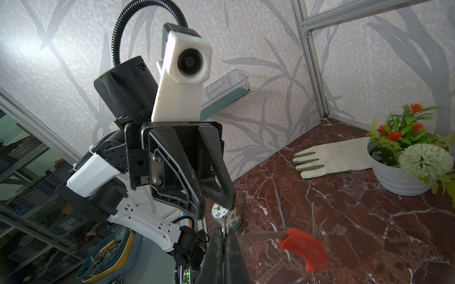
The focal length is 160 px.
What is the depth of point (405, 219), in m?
0.37
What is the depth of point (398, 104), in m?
0.49
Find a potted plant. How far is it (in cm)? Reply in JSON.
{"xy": [410, 154], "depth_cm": 31.3}
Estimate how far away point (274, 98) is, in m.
0.74
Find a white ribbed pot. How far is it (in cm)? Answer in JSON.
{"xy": [395, 179], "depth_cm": 37.5}
